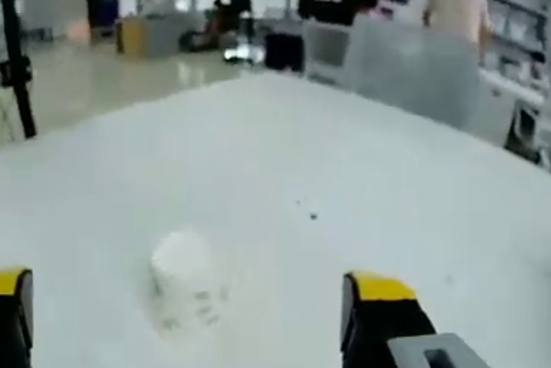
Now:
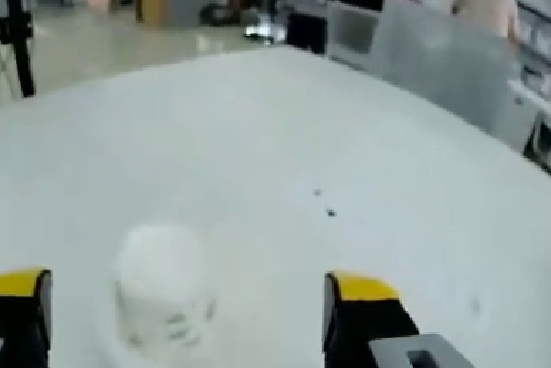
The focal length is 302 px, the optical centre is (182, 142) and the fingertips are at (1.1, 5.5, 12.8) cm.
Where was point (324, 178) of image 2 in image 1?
[307, 189]
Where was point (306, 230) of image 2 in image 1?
[293, 233]
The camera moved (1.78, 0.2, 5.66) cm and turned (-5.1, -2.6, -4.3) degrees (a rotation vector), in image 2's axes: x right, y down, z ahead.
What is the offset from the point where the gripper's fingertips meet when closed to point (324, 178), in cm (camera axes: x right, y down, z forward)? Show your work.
Same point in image 1: (307, 189)
Lens distortion: too large to triangulate
Depth by eye ≈ 33.0 cm
Right of the camera ≈ 16.8 cm
Down from the camera ≈ 4.3 cm
From the fingertips = (right, down, depth) - fingertips = (16.8, 4.3, 33.0) - (1.1, 5.5, 12.8) = (15.7, -1.2, 20.2) cm
Would the fingertips close on that exact spot? no
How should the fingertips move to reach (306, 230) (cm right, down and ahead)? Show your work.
Same point in image 1: (293, 233)
Lens distortion: too large to triangulate
Depth by eye ≈ 26.1 cm
Right of the camera ≈ 11.7 cm
Down from the camera ≈ 8.4 cm
From the fingertips = (right, down, depth) - fingertips = (11.7, 8.4, 26.1) - (1.1, 5.5, 12.8) = (10.6, 2.9, 13.3) cm
Would the fingertips close on that exact spot? no
